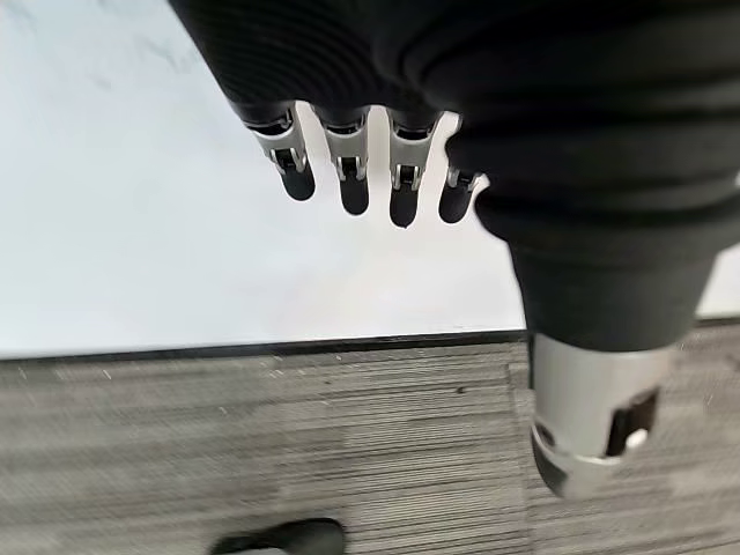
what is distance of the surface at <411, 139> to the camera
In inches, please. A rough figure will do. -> 6 in
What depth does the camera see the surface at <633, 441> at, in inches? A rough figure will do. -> 3 in
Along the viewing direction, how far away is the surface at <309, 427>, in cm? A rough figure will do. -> 55 cm
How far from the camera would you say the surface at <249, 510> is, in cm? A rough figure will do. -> 51 cm
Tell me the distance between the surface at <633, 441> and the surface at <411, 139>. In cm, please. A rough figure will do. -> 12 cm
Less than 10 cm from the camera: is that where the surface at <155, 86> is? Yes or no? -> No
